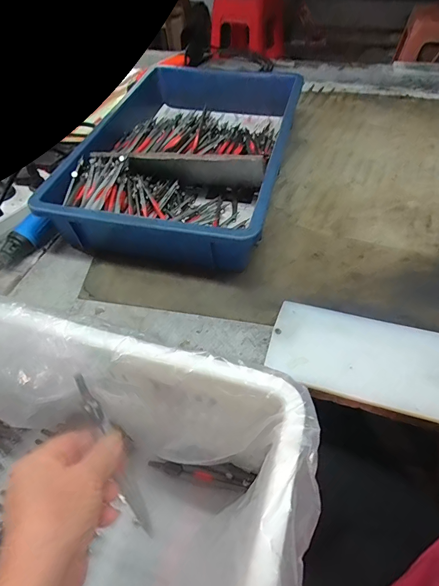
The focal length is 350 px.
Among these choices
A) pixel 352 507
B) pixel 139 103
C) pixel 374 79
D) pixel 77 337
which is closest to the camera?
pixel 77 337

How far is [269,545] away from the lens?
0.605 ft

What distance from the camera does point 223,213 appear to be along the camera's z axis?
50.4 cm

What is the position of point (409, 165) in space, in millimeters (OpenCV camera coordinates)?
(311, -209, 572)

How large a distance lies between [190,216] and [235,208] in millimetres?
72

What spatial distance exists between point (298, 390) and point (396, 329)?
0.177 m

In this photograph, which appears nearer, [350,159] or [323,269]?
[323,269]

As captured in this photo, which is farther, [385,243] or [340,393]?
[385,243]

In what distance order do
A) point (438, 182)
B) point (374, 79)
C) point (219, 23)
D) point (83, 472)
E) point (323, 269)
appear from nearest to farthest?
1. point (83, 472)
2. point (323, 269)
3. point (438, 182)
4. point (374, 79)
5. point (219, 23)

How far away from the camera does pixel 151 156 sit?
0.484 metres

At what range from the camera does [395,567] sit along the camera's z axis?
1.130 feet

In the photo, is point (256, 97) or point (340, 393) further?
point (256, 97)

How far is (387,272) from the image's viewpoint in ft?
1.416

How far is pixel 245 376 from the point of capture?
0.838 ft

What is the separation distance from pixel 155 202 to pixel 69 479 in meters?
0.350

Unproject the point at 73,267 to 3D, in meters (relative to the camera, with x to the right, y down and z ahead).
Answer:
(-0.194, -0.034, 0.464)

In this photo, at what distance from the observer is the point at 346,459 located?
1.274ft

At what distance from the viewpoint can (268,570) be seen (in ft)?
0.593

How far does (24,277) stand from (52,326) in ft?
0.662

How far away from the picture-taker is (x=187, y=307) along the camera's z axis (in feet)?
1.342

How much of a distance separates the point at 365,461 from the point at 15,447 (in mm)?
437

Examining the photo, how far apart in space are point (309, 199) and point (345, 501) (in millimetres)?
392

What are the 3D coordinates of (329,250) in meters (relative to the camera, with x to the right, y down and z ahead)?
(0.144, -0.056, 0.459)
